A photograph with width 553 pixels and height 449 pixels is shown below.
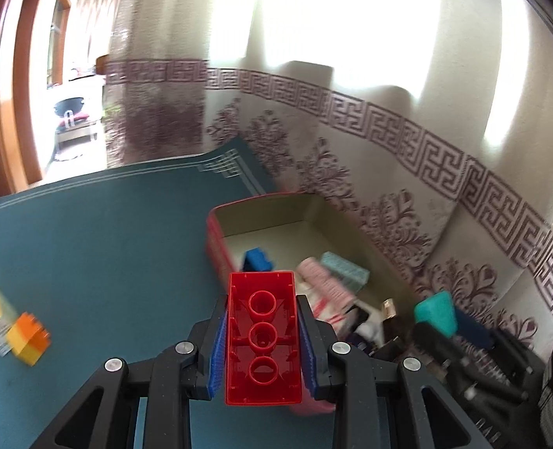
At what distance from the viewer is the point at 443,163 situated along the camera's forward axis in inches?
6.96

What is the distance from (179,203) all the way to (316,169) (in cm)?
21.4

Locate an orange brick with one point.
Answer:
(27, 333)

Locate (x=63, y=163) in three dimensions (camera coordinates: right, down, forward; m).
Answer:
(-2.397, -0.767, 1.869)

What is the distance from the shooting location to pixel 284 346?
0.10m

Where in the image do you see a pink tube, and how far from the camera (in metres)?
(322, 281), 0.237 metres

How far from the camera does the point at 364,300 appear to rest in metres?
0.29

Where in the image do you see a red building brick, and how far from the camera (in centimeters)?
(263,338), 9.9 centimeters

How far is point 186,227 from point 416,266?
0.30 meters

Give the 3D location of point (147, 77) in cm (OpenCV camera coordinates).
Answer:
(-22.7, -27.5, 33.1)

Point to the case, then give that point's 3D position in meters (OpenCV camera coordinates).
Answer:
[436, 312], at (0.116, 0.060, 0.136)

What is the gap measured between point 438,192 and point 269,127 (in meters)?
0.32

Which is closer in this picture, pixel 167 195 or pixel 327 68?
pixel 327 68

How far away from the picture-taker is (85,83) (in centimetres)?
246.0

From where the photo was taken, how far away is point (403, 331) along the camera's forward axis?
220mm

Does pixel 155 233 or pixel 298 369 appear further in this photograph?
pixel 155 233

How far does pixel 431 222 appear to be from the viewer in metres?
0.21

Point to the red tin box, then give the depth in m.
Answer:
[214,238], 0.252 m

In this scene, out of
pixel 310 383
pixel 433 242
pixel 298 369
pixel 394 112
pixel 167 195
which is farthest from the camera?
pixel 167 195

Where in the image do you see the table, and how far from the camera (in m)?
(107,254), 0.247 m

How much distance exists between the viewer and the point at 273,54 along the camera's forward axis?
335 mm

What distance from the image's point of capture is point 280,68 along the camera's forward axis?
0.34 meters
